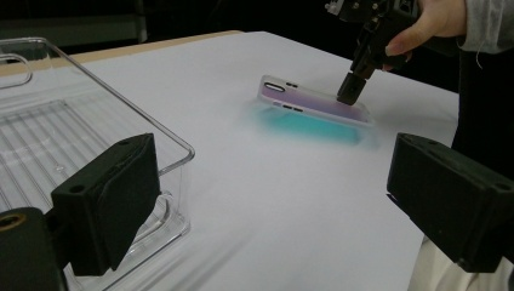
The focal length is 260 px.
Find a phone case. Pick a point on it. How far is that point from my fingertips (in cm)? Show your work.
Where the fingertips would meet: pixel (279, 150), depth ≈ 11.2 cm
Phone case: pixel (307, 102), depth ≈ 32.8 cm
Forward = object depth - fingertip depth = 32.8 - 11.2 = 21.6 cm
Right of the fingertips ≈ 5.3 cm
Down from the fingertips ≈ -5.6 cm
Distance = sqrt(forward^2 + right^2 + down^2) = sqrt(21.6^2 + 5.3^2 + (-5.6)^2) = 22.9 cm
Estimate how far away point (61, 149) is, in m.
0.251
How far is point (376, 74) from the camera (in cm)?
56.7
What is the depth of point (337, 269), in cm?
19.4
